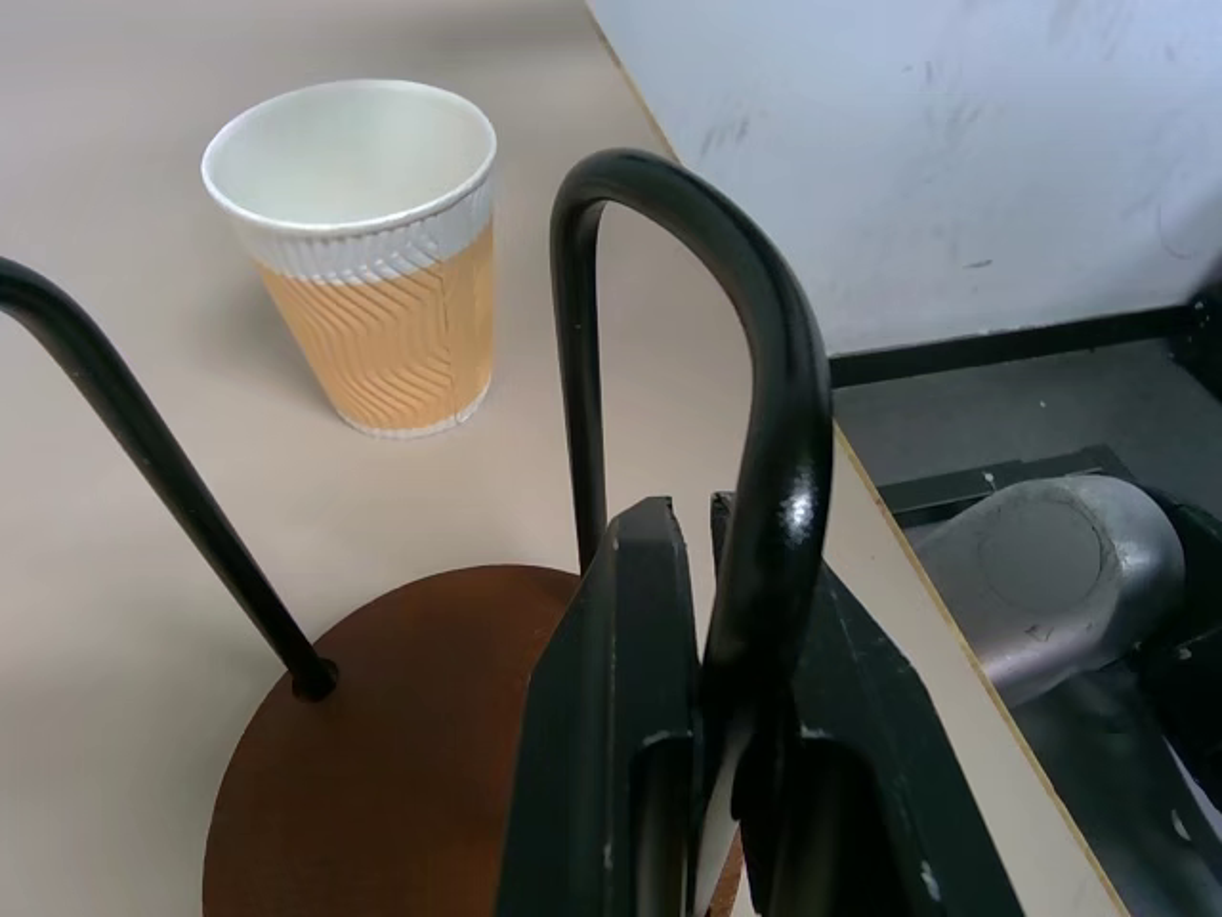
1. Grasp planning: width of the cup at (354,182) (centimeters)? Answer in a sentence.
The physical width of the cup at (354,182) comes out to 6.3 cm.
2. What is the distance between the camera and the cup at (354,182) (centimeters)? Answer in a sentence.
Relative to the camera, the cup at (354,182) sits at a depth of 21.7 cm.
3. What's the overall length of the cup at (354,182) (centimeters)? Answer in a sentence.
The longest side of the cup at (354,182) is approximately 10.1 cm.
